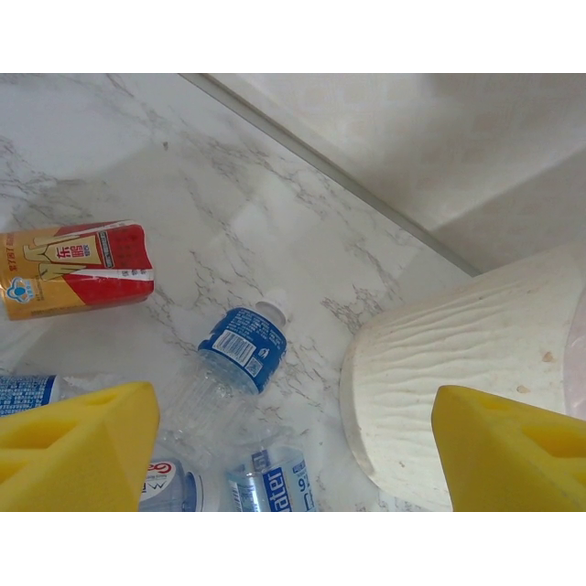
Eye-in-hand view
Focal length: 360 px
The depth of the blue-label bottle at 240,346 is 27 centimetres.
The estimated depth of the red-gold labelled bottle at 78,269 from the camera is 23 centimetres.
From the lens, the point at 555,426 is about 7 centimetres away.
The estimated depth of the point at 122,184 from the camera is 32 centimetres.
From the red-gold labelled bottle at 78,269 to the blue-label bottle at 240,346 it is 12 centimetres.
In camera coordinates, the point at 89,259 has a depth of 24 centimetres.
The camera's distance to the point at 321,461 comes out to 35 centimetres.
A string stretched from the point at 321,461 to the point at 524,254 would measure 46 centimetres.
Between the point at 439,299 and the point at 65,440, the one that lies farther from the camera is the point at 439,299.
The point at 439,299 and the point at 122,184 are 31 centimetres apart.
